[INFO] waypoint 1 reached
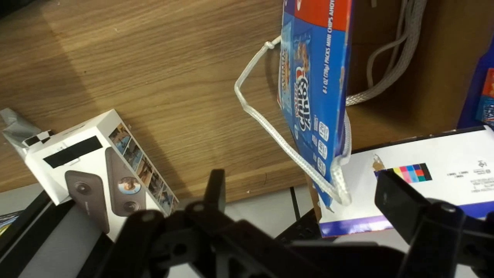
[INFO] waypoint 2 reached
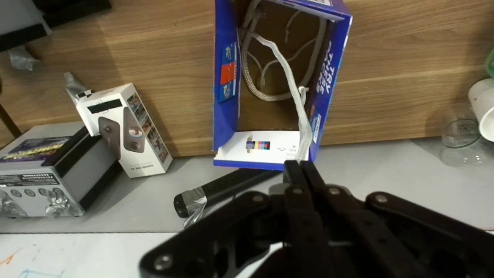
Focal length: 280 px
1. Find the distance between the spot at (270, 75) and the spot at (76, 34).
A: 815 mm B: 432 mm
B
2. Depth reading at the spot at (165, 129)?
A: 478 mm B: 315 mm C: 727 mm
C
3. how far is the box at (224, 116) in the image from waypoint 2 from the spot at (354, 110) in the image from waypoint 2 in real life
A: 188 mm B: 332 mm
B
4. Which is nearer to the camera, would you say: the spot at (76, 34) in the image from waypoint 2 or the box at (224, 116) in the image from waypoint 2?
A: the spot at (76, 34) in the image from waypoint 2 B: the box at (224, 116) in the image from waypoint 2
B
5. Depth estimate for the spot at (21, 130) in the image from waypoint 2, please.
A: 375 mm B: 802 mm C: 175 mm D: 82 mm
B
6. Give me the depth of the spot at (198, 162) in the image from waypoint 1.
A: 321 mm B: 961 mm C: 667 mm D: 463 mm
D
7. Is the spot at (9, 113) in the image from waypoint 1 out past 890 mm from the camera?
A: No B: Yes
A
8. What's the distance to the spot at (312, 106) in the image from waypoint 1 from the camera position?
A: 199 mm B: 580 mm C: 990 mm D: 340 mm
A
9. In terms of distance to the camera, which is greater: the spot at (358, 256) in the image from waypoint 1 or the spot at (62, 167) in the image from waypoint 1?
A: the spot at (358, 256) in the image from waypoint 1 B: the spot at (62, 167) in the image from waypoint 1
B
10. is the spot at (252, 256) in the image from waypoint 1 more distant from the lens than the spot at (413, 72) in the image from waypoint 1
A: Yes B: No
B
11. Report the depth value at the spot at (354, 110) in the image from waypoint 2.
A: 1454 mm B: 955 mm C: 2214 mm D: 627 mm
D
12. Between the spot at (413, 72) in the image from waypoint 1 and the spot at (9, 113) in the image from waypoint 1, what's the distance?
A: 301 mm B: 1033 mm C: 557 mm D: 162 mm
C
